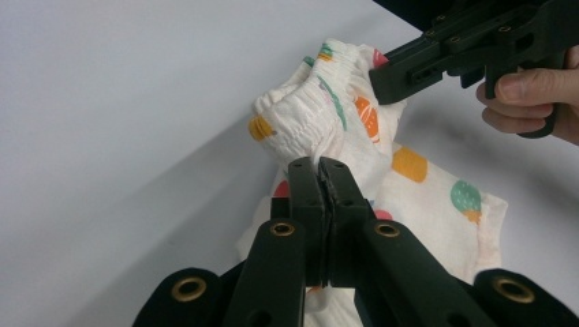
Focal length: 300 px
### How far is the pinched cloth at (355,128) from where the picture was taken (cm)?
I'd estimate 15 cm.

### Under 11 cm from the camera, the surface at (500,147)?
no

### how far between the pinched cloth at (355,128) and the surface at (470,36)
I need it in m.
Approximately 0.08 m.

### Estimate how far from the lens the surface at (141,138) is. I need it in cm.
Approximately 17 cm.

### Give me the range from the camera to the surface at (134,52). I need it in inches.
I'd estimate 8 in.

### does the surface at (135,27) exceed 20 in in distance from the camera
no

